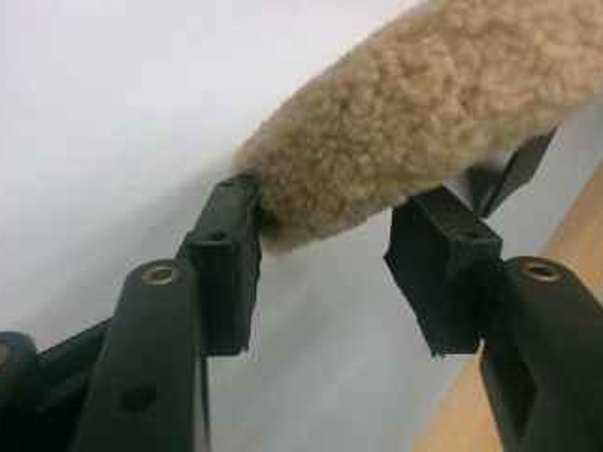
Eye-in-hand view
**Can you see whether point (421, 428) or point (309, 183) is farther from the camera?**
point (421, 428)

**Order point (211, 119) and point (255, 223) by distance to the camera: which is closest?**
point (255, 223)

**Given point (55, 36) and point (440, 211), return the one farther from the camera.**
point (55, 36)

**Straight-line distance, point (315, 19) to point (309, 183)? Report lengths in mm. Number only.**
164

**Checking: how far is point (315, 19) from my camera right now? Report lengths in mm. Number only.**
227

